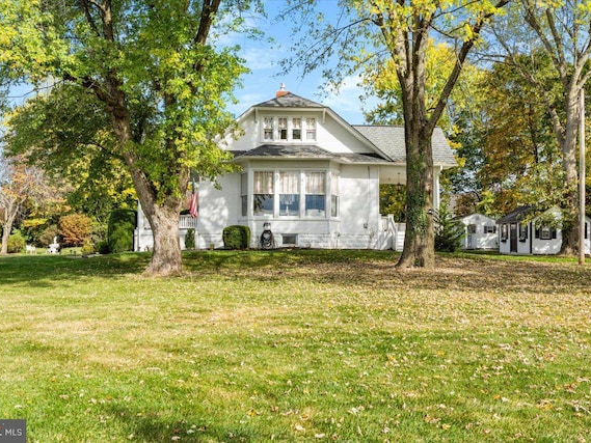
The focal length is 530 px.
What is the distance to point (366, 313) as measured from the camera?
30.8ft

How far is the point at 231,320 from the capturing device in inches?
350

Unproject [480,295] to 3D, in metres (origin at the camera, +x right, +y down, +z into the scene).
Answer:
(4.04, 1.61, 11.75)

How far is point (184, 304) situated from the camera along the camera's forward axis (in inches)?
414

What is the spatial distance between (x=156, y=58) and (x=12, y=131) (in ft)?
22.5

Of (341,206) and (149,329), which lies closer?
(149,329)

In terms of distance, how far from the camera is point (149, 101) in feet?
56.9

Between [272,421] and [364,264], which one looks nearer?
[272,421]

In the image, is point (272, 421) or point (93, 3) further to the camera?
point (93, 3)

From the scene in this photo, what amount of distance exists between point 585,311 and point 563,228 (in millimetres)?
17893

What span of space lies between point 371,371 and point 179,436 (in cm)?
246

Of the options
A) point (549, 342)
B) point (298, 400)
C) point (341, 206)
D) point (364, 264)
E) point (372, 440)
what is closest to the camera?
point (372, 440)

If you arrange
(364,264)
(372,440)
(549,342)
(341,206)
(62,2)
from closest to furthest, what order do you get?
(372,440)
(549,342)
(62,2)
(364,264)
(341,206)

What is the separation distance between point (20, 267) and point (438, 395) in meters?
18.2

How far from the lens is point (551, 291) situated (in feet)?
41.4

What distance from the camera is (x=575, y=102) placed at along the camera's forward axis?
25.5 metres

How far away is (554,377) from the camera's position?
559 cm

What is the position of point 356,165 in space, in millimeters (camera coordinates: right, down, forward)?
(2893, -2650, 25333)

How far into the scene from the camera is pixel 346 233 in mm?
25152

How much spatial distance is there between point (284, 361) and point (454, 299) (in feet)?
19.6

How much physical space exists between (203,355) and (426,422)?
3.06m

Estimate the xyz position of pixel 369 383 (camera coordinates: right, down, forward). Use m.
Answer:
(0.74, 1.62, 5.35)

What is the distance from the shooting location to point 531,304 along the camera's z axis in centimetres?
1052
